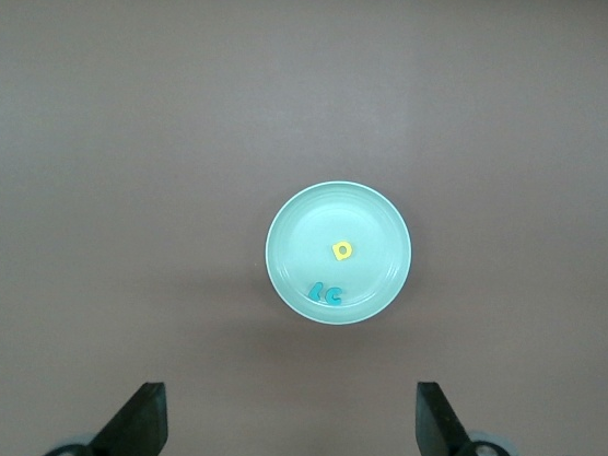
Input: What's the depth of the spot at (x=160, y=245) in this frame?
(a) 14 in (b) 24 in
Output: (b)
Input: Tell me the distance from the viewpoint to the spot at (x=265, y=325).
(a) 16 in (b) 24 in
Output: (b)
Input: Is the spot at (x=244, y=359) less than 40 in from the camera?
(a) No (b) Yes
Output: (b)
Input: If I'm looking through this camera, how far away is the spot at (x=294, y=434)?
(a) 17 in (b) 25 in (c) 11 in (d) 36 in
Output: (b)
